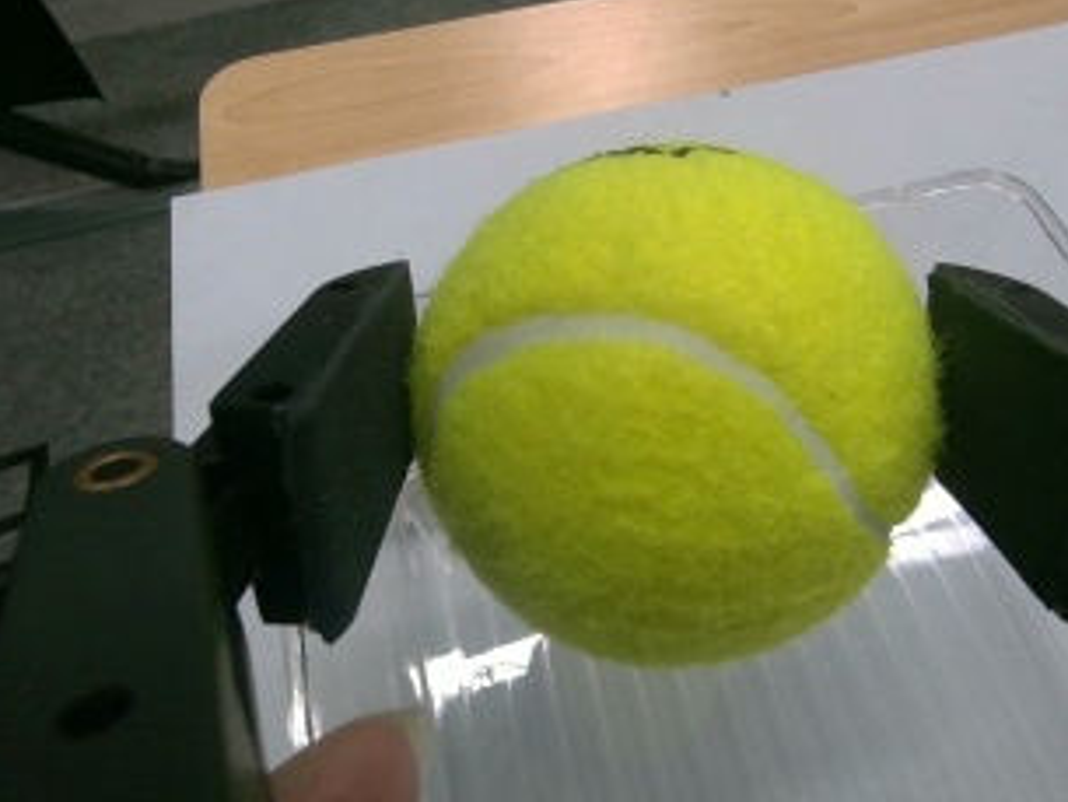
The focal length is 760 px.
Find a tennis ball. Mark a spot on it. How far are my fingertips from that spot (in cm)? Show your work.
Where the fingertips would meet: pixel (653, 349), depth: about 10.8 cm
Tennis ball: pixel (674, 372), depth: about 6.5 cm
Forward = object depth - fingertip depth = 6.5 - 10.8 = -4.3 cm
Right of the fingertips: about 0.0 cm
Down from the fingertips: about 0.4 cm
Straight-line distance = sqrt(forward^2 + right^2 + down^2) = sqrt((-4.3)^2 + 0.0^2 + 0.4^2) = 4.3 cm
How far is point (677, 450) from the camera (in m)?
0.066
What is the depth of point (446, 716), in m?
0.169
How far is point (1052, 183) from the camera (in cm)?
26.2
